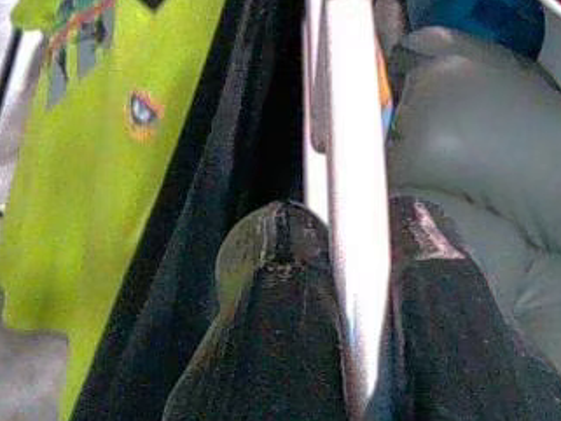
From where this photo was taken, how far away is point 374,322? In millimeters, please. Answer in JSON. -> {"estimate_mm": 72}
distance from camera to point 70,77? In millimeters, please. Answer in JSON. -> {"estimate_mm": 738}
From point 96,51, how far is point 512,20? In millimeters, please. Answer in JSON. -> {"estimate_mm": 731}
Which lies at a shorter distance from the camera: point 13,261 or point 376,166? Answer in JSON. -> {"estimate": "point 376,166"}
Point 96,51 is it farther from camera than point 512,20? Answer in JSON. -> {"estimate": false}
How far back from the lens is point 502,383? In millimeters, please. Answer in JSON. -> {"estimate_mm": 64}
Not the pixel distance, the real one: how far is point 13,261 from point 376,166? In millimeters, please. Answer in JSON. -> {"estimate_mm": 867}
